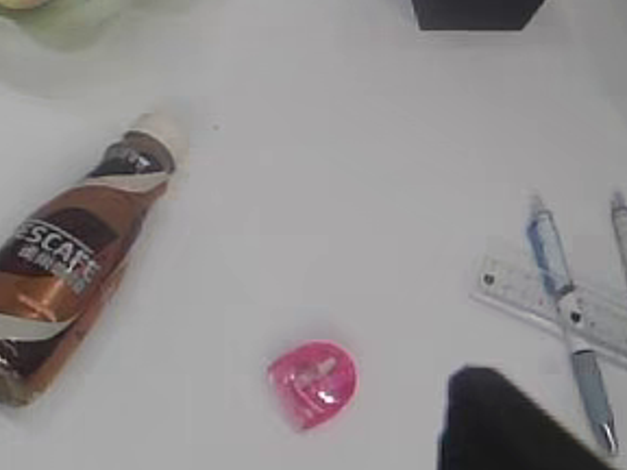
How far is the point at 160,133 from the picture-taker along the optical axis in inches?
21.51

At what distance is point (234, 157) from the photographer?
0.600 m

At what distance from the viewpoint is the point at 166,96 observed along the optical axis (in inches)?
23.83

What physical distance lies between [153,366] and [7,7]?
21.7cm

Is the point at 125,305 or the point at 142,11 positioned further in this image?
the point at 142,11

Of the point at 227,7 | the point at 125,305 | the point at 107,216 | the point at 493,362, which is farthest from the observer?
the point at 227,7

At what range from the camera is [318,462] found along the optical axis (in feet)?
1.760

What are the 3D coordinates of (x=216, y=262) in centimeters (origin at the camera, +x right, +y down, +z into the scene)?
(-5.1, 1.5, 56.8)

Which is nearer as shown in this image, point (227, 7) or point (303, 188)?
point (303, 188)

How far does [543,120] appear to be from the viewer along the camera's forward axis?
2.205 feet

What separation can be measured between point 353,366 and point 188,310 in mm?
88

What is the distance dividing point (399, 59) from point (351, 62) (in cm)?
3.1

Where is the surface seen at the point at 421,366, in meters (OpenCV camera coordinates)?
(0.055, 0.068, 0.575)

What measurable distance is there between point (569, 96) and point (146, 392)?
0.331m

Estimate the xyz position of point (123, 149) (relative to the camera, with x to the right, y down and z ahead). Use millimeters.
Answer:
(-97, -44, 536)

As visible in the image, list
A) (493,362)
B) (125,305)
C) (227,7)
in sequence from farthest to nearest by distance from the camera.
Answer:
(227,7), (493,362), (125,305)

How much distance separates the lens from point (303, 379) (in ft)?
1.760

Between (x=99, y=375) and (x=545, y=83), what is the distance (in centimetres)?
33.9

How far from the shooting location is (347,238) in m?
0.597

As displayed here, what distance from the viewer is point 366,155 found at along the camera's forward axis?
2.050 feet

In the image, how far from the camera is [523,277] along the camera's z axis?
0.615 m

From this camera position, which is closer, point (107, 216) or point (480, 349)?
point (107, 216)

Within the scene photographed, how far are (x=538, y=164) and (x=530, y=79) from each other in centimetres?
6.1
